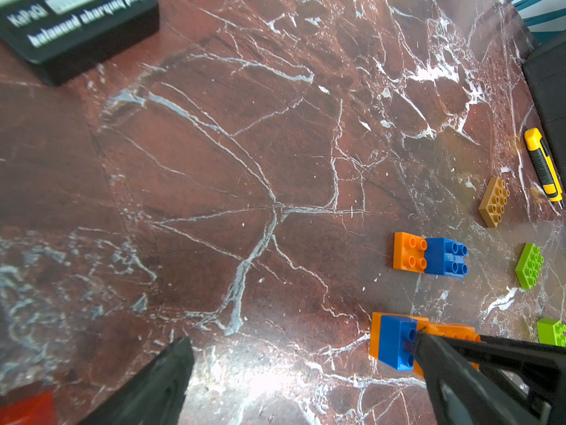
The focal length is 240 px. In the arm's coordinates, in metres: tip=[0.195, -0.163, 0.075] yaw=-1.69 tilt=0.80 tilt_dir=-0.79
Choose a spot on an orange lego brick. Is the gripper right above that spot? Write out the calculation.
Orange lego brick: pixel (409, 244)
Spot straight below the gripper: (249, 309)
Error right in the image ≈ 0.139 m
Error up in the image ≈ 0.039 m
Image right, in the arm's axes = (cos(yaw), sin(yaw)) = (cos(-1.69), sin(-1.69)) = (-0.119, -0.993)
Image up, in the arm's axes = (-sin(yaw), cos(yaw)) = (0.993, -0.119)
Move = error right × image right + error up × image up = 0.139 × (-0.119, -0.993) + 0.039 × (0.993, -0.119) = (0.022, -0.143) m
Target = tip + move = (0.195, -0.163) + (0.022, -0.143) = (0.217, -0.306) m
Distance to move = √(0.022² + (-0.143)²) = 0.145 m
Lined up (within 0.02 m)? 0.145 ≥ 0.02, so no
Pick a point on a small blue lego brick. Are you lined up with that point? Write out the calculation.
Small blue lego brick: pixel (446, 253)
Spot straight below the gripper: (249, 309)
Error right in the image ≈ 0.170 m
Error up in the image ≈ 0.031 m
Image right, in the arm's axes = (cos(yaw), sin(yaw)) = (cos(-1.69), sin(-1.69)) = (-0.119, -0.993)
Image up, in the arm's axes = (-sin(yaw), cos(yaw)) = (0.993, -0.119)
Move = error right × image right + error up × image up = 0.170 × (-0.119, -0.993) + 0.031 × (0.993, -0.119) = (0.011, -0.172) m
Target = tip + move = (0.195, -0.163) + (0.011, -0.172) = (0.206, -0.335) m
Distance to move = √(0.011² + (-0.172)²) = 0.172 m
Lined up (within 0.02 m)? 0.172 ≥ 0.02, so no
